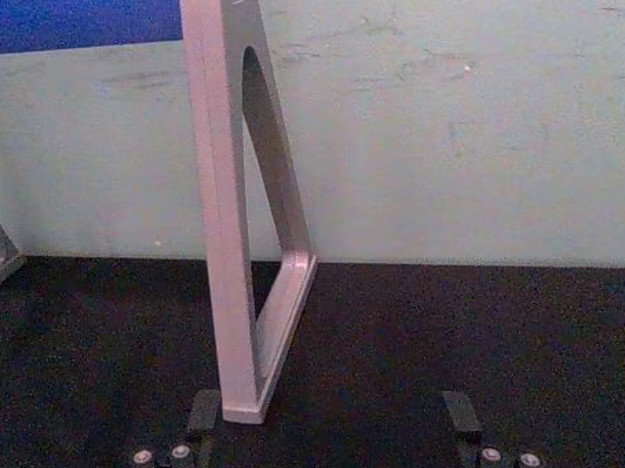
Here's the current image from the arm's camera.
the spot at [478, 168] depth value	39.7 cm
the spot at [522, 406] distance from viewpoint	30.1 cm
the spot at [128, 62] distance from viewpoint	41.1 cm
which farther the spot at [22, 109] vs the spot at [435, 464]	The spot at [22, 109]
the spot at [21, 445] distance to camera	31.1 cm
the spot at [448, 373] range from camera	32.8 cm
